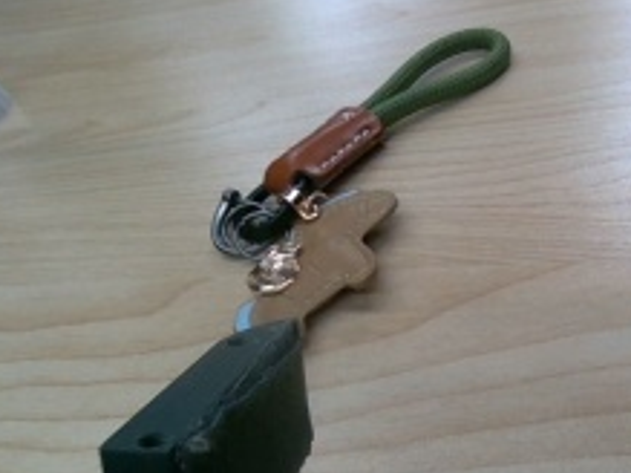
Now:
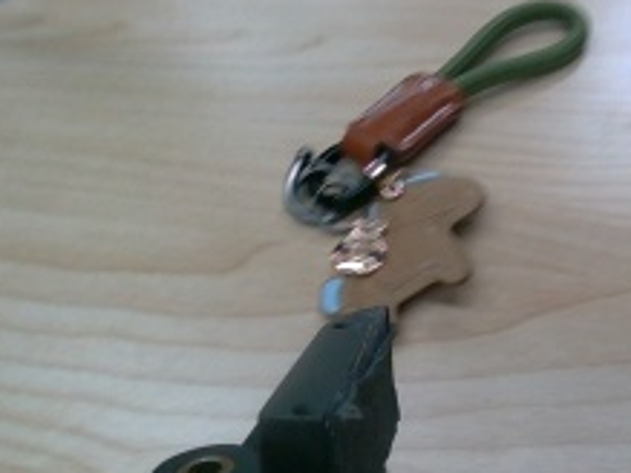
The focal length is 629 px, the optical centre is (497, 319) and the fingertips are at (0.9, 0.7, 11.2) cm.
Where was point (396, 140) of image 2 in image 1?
[313, 169]
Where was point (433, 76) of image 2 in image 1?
[357, 108]
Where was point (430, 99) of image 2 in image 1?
[350, 128]
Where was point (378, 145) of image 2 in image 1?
[295, 175]
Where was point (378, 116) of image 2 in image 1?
[299, 151]
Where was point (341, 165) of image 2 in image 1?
[267, 201]
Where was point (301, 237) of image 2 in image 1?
[227, 271]
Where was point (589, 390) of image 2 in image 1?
[506, 375]
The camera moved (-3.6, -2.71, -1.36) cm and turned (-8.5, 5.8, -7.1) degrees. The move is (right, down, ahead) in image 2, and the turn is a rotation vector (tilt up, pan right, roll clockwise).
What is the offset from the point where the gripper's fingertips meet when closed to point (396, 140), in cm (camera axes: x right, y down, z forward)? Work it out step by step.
Same point in image 1: (313, 169)
Lens distortion: small
Corrected for the turn = (313, 169) rotated by (8.5, -5.8, 7.1) degrees = (258, 30)
Disparity in x = 258 - 396 = -138 px
Pixels from centre = 258 - 497 = -239 px
Depth = (focal length * move right - pixels from centre * move ahead) / disparity = (629 * (-3.6) - (-239) * (-1.36)) / (-138) = (-2264.4 - 325.04) / (-138) = -2589.44 / (-138) = 18.8 cm
Right of the camera = (x - centre x) * depth / focal length = (396 - 497) * 18.8 / 629 = -3.0 cm
Down from the camera = (y - centre y) * depth / focal length = (140 - 319) * 18.8 / 629 = -5.4 cm
Offset = (right, down, depth) - fingertips = (-3.0, -5.4, 18.8) - (0.9, 0.7, 11.2) = (-3.9, -6.1, 7.6) cm
Would closing now pinch that exact spot? no
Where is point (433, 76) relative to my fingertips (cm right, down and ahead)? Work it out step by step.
Same point in image 1: (357, 108)
Lens distortion: small
Corrected for the turn = (357, 108) rotated by (8.5, -5.8, 7.1) degrees = (313, -31)
Disparity in x = 313 - 433 = -120 px
Pixels from centre = 313 - 497 = -184 px
Depth = (focal length * move right - pixels from centre * move ahead) / disparity = (629 * (-3.6) - (-184) * (-1.36)) / (-120) = (-2264.4 - 250.24) / (-120) = -2514.64 / (-120) = 21.0 cm
Right of the camera = (x - centre x) * depth / focal length = (433 - 497) * 21.0 / 629 = -2.1 cm
Down from the camera = (y - centre y) * depth / focal length = (76 - 319) * 21.0 / 629 = -8.1 cm
Offset = (right, down, depth) - fingertips = (-2.1, -8.1, 21.0) - (0.9, 0.7, 11.2) = (-3.0, -8.8, 9.8) cm
Would closing now pinch that exact spot? no
